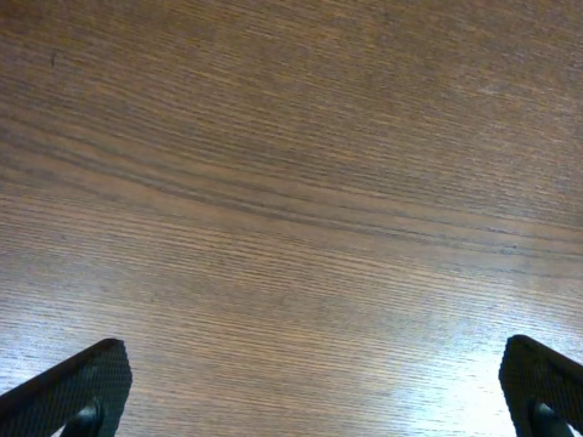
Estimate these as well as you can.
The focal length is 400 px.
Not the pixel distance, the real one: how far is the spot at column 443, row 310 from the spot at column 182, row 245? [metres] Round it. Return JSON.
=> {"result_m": 0.14}
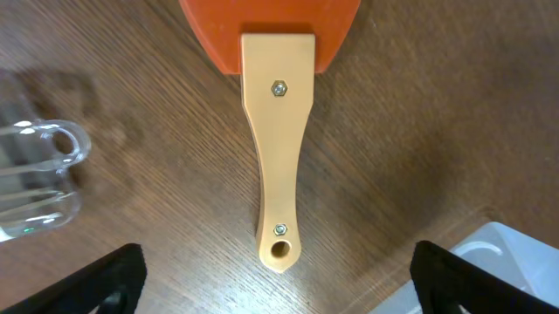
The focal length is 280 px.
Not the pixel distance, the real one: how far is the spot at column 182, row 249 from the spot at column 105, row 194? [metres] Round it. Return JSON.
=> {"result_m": 0.05}
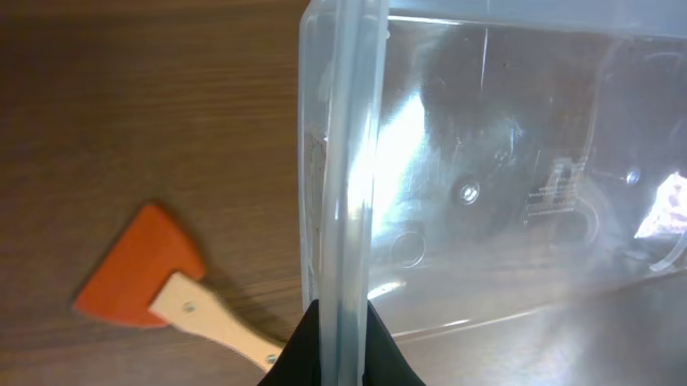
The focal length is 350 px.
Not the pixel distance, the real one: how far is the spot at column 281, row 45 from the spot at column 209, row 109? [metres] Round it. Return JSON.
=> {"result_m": 0.08}
